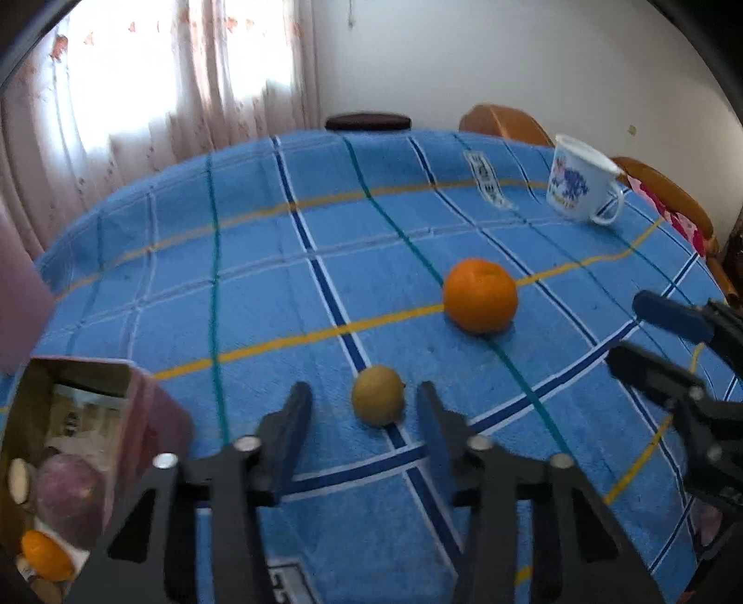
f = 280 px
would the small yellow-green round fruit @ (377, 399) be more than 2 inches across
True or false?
False
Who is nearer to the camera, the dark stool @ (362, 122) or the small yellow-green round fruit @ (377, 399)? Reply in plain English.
Between the dark stool @ (362, 122) and the small yellow-green round fruit @ (377, 399), the one that comes first in depth is the small yellow-green round fruit.
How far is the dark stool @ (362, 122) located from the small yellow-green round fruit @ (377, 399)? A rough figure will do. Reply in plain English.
As the crow flies, the dark stool @ (362, 122) to the small yellow-green round fruit @ (377, 399) is 195 centimeters.
